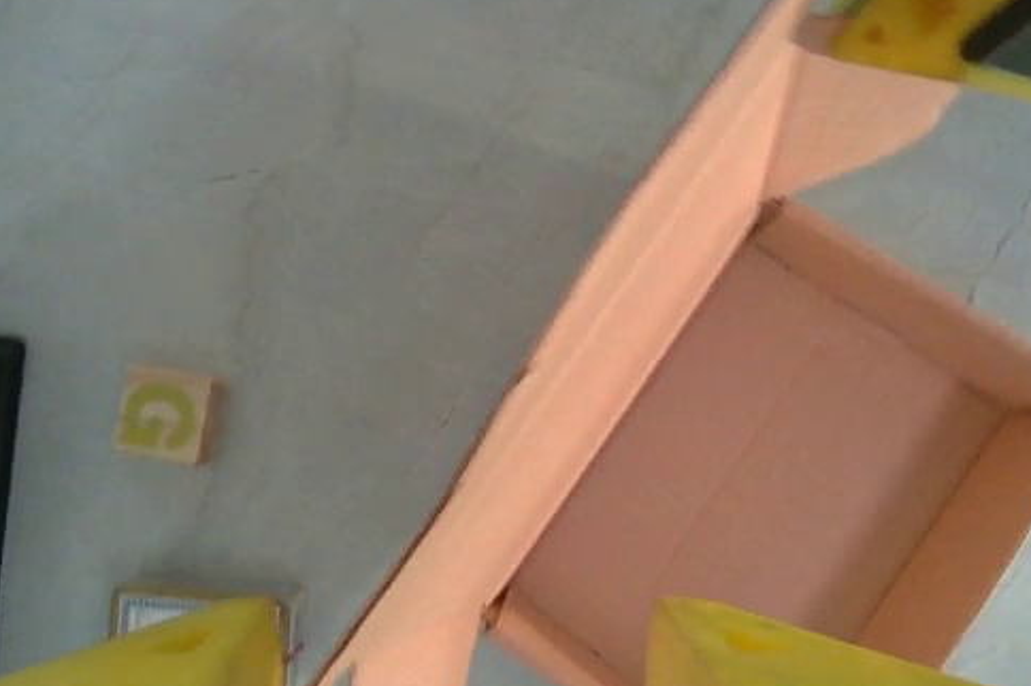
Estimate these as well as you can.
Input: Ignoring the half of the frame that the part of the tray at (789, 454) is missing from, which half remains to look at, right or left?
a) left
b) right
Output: b
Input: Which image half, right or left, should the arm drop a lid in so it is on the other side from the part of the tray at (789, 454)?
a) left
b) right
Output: a
